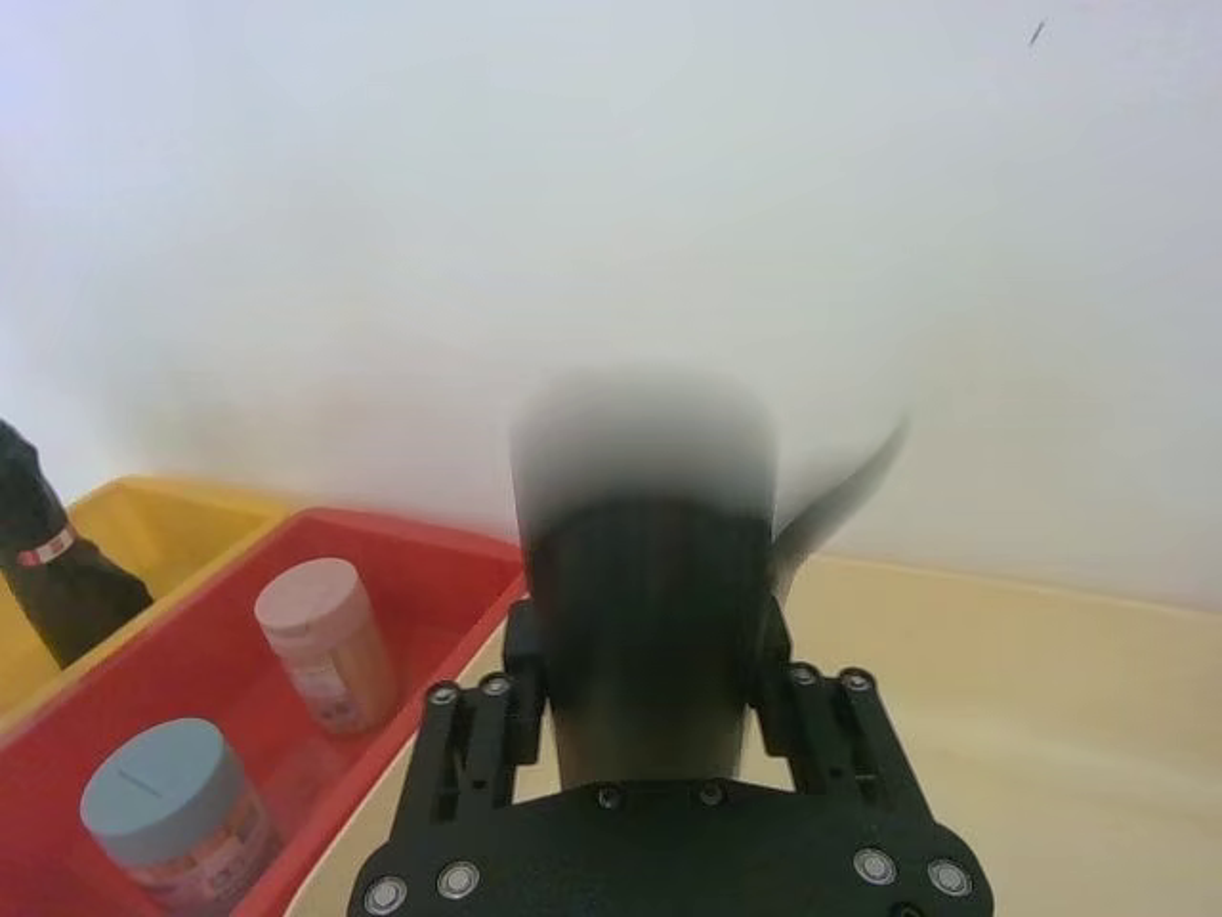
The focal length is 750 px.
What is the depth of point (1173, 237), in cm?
23.8
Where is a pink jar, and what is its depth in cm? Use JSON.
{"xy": [312, 612], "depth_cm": 34.8}
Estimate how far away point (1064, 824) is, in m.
0.296
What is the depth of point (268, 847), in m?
0.305
